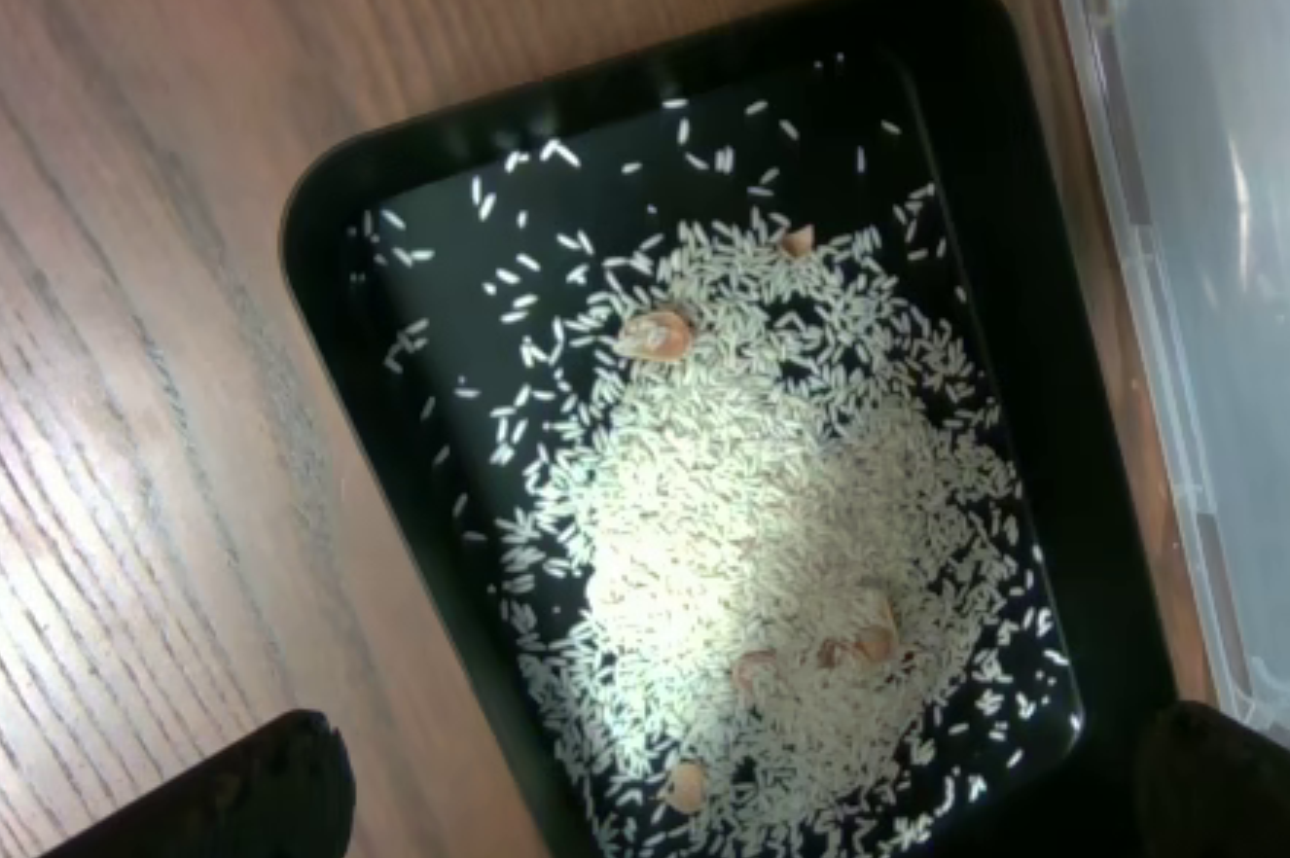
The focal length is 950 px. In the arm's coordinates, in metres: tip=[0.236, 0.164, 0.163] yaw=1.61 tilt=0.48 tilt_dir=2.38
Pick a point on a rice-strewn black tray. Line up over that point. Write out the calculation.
Rice-strewn black tray: at (894, 53)
Going straight down, the gripper lands at: (510, 463)
Error right in the image ≈ 0.111 m
Error up in the image ≈ 0.117 m
Image right, in the arm's axes = (cos(yaw), sin(yaw)) = (cos(1.61), sin(1.61)) = (-0.039, 0.999)
Image up, in the arm's axes = (-sin(yaw), cos(yaw)) = (-0.999, -0.039)
Move = error right × image right + error up × image up = 0.111 × (-0.039, 0.999) + 0.117 × (-0.999, -0.039) = (-0.121, 0.106) m
Goal = tip + move = (0.236, 0.164) + (-0.121, 0.106) = (0.115, 0.270) m
Distance to move = √((-0.121)² + 0.106²) = 0.161 m
Lined up already (within 0.02 m)? 0.161 ≥ 0.02, so no
